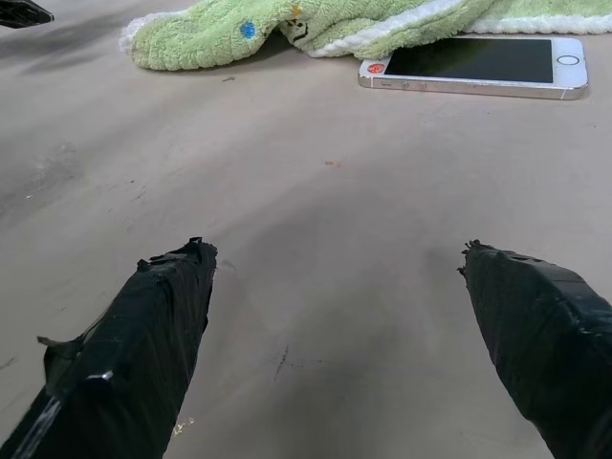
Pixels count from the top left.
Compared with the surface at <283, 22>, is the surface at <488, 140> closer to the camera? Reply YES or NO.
YES

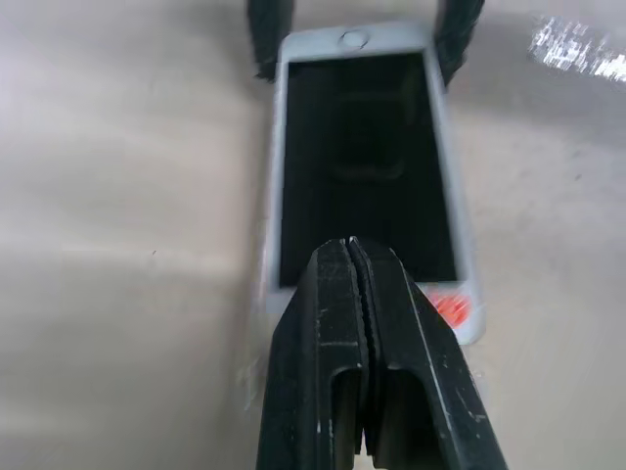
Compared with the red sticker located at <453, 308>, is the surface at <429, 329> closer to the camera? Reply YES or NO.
YES

